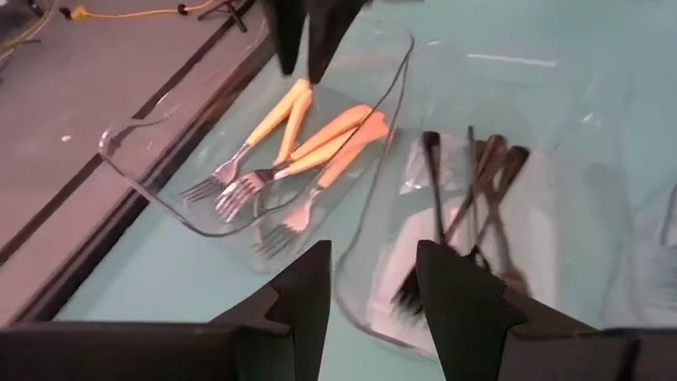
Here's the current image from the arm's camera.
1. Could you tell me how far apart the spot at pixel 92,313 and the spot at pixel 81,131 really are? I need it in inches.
roughly 72.7 in
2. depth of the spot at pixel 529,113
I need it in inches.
Around 15.1 in.
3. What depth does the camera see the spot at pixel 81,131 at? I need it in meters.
The camera is 1.729 m from the spot at pixel 81,131.
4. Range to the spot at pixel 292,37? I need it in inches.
The camera is 11.5 in from the spot at pixel 292,37.
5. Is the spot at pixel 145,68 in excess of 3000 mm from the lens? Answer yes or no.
no
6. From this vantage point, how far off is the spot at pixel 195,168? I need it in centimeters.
Close to 38.8 cm.
